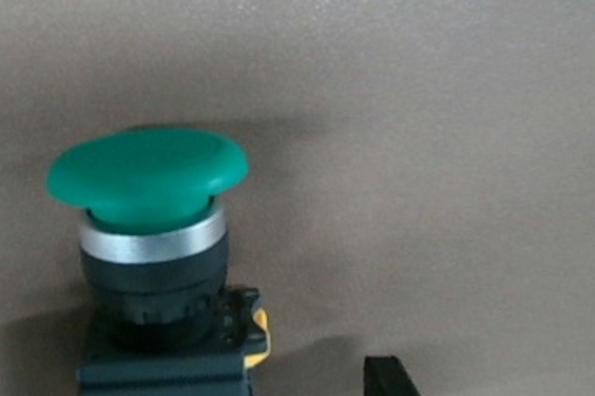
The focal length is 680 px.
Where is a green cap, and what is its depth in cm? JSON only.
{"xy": [145, 182], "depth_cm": 12.8}
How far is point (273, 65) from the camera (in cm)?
14.6
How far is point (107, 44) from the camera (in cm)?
14.5
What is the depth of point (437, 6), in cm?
14.4
